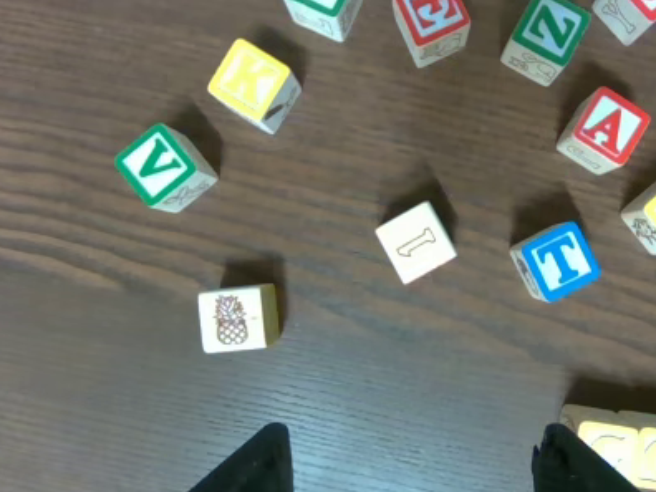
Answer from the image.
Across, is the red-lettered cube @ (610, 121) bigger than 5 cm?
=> no
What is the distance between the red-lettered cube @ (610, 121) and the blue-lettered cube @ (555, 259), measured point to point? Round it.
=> About 7 cm.
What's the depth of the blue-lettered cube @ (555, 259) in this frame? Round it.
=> Depth: 26 cm.
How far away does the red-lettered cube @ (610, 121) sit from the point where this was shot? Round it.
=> The depth is 26 cm.
